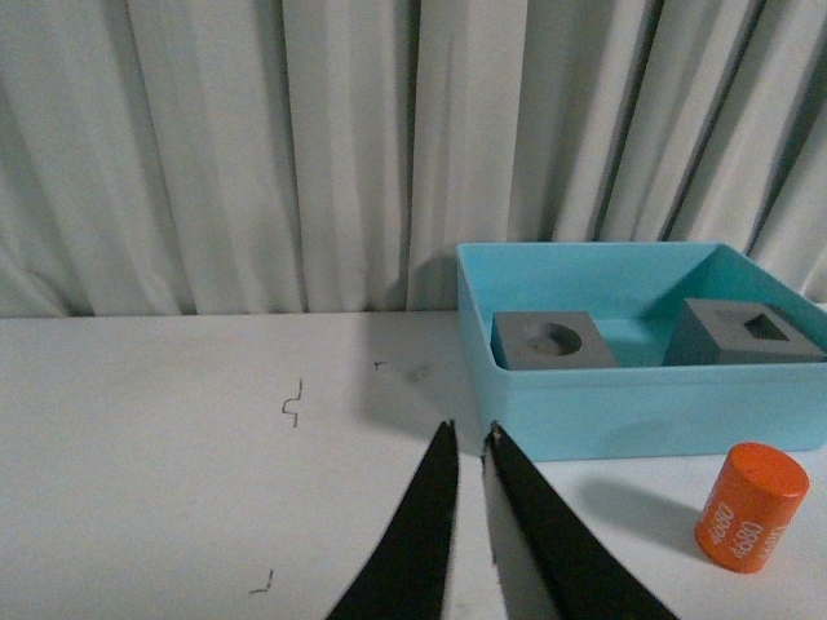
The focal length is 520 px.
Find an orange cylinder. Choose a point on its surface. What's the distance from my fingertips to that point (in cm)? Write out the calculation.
Where the fingertips would meet: at (458, 426), depth ≈ 10.2 cm
Orange cylinder: at (759, 490), depth ≈ 31.0 cm
Forward = object depth - fingertip depth = 31.0 - 10.2 = 20.8 cm
Right of the fingertips ≈ 20.1 cm
Down from the fingertips ≈ 8.3 cm
Straight-line distance = √(forward² + right² + down²) = √(20.8² + 20.1² + 8.3²) = 30.1 cm
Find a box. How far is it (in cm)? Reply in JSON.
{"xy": [644, 407], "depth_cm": 39.6}
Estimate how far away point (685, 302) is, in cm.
50.2
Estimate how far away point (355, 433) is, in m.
0.462
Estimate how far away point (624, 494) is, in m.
0.405
